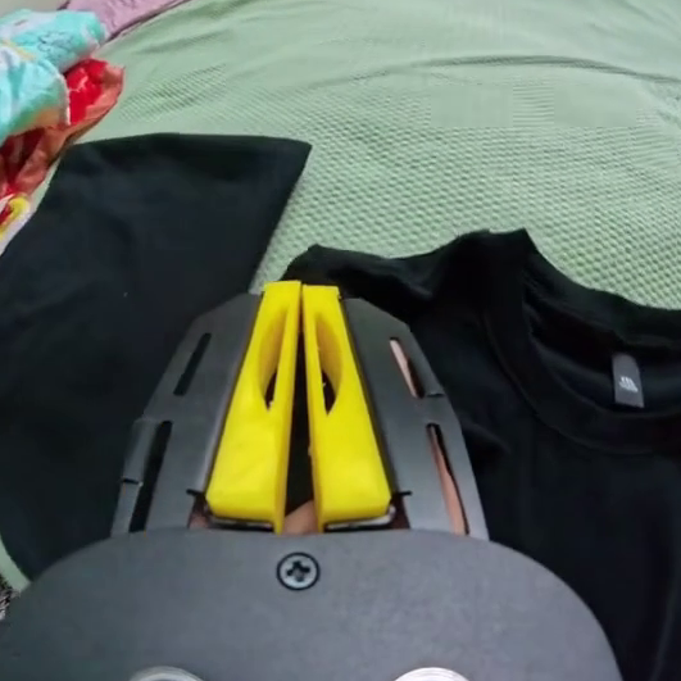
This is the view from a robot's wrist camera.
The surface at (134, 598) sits 0.042 metres from the camera.
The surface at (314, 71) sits 0.307 metres from the camera.
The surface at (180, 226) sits 0.239 metres from the camera.
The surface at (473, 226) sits 0.230 metres from the camera.
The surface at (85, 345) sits 0.221 metres from the camera.
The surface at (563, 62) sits 0.273 metres from the camera.
